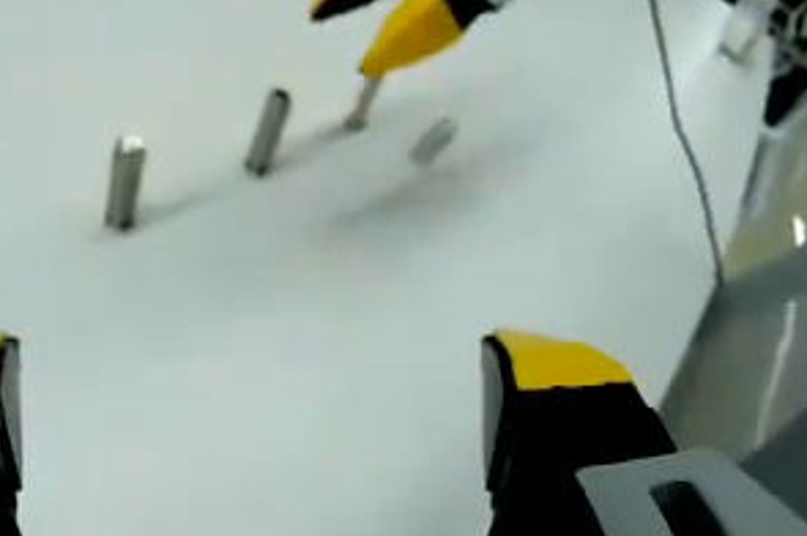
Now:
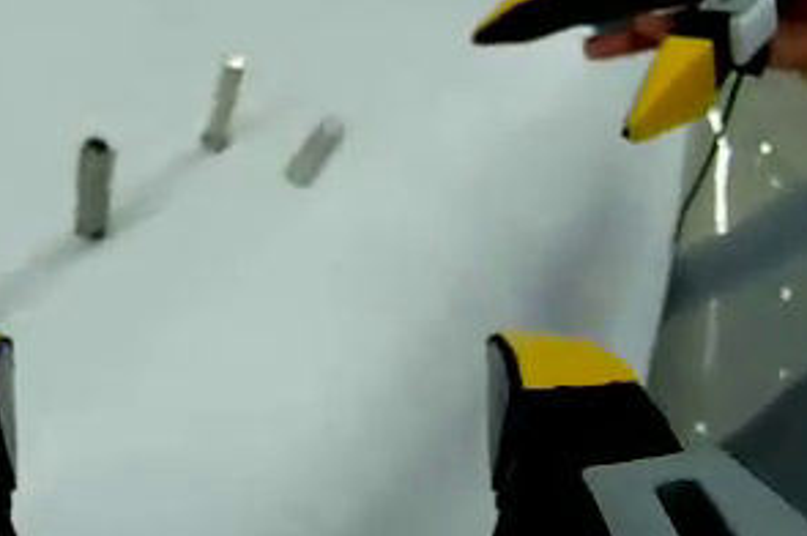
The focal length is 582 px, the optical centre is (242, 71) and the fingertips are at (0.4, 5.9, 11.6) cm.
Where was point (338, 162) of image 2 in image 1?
[451, 152]
